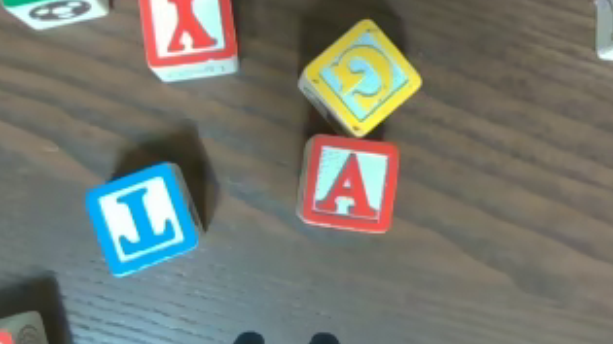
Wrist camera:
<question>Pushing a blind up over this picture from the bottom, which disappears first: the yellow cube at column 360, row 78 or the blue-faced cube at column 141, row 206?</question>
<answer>the blue-faced cube</answer>
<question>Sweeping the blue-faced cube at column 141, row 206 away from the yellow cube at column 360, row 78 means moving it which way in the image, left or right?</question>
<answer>left</answer>
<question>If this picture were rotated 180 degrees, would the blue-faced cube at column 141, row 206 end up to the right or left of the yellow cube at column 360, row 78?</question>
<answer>right</answer>
